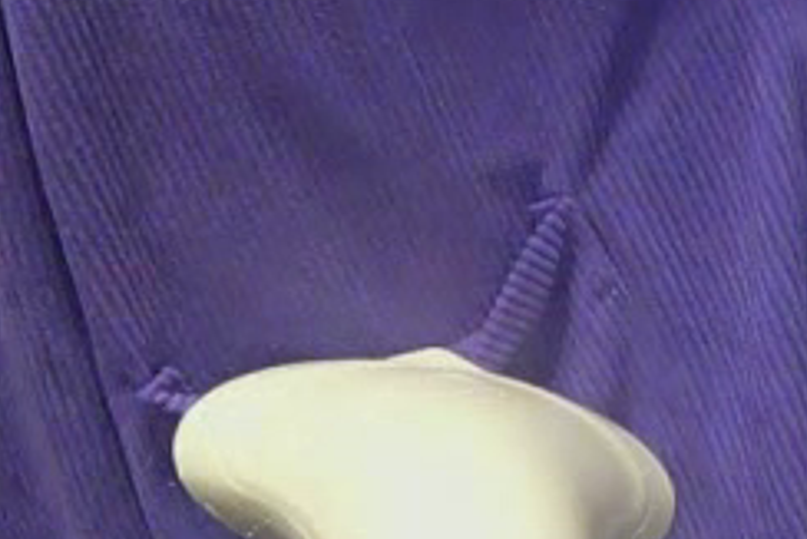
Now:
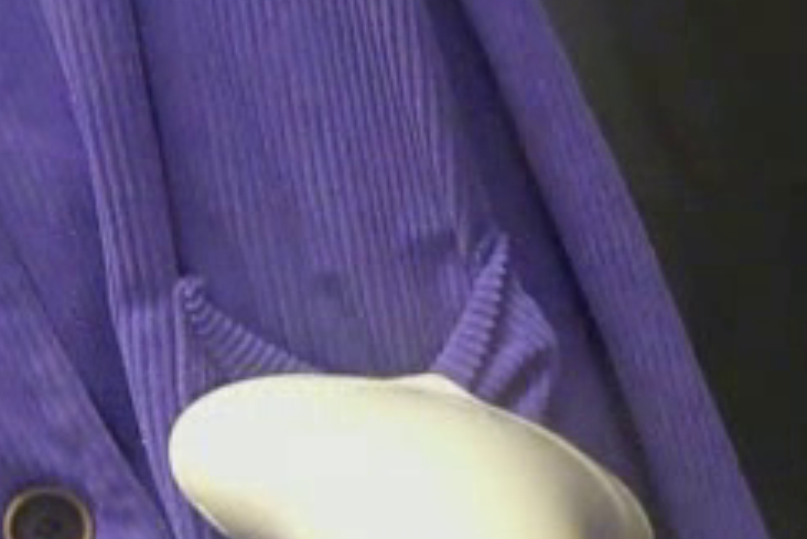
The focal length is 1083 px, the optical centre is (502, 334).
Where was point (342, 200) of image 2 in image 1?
out of view
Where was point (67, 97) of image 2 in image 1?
out of view
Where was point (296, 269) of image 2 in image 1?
out of view
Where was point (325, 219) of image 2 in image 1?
out of view
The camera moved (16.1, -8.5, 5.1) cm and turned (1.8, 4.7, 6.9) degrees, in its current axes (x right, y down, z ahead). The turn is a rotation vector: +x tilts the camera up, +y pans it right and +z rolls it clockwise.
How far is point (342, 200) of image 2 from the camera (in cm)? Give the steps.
In image 1: out of view, so can't triangulate
Estimated depth ≈ 24.5 cm
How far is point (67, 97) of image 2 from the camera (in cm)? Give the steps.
In image 1: out of view, so can't triangulate
Estimated depth ≈ 21.4 cm
